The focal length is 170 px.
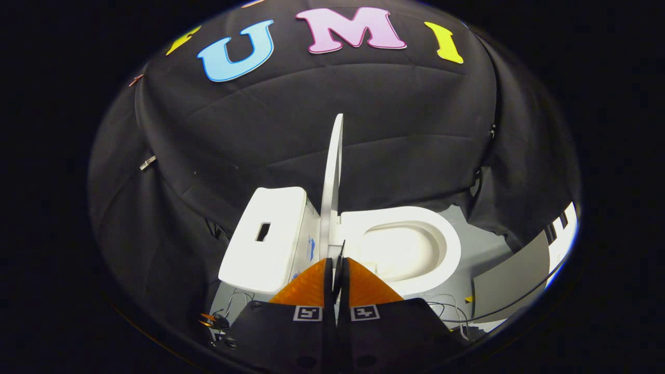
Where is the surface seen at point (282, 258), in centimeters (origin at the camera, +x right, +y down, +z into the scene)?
(-12.0, 16.6, 34.5)

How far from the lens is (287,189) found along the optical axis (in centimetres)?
54.1

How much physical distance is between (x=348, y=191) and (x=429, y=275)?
57.8cm

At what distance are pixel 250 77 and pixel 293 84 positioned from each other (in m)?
0.167

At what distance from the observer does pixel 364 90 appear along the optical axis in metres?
0.488

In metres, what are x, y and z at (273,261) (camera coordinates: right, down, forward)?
(-0.143, 0.173, 0.338)

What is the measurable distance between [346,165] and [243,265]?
585 mm

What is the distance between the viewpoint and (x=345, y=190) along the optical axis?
84.0cm

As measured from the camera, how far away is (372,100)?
0.517 m

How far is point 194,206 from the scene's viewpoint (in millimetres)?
705

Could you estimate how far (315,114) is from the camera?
1.793 ft

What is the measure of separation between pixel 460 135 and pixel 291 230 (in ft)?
2.818

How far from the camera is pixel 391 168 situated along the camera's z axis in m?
0.756

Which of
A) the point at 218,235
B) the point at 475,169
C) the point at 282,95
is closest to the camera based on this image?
the point at 282,95

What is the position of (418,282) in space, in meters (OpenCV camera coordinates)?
(0.229, 0.283, 0.375)

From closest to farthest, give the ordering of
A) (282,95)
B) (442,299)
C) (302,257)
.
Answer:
1. (302,257)
2. (282,95)
3. (442,299)

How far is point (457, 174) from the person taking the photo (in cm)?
81.1

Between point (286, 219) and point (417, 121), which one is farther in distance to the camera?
point (417, 121)

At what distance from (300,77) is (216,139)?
1.454 feet

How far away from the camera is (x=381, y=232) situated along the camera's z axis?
0.565 meters

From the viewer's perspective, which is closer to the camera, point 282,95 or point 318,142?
point 282,95

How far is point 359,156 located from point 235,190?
643 mm
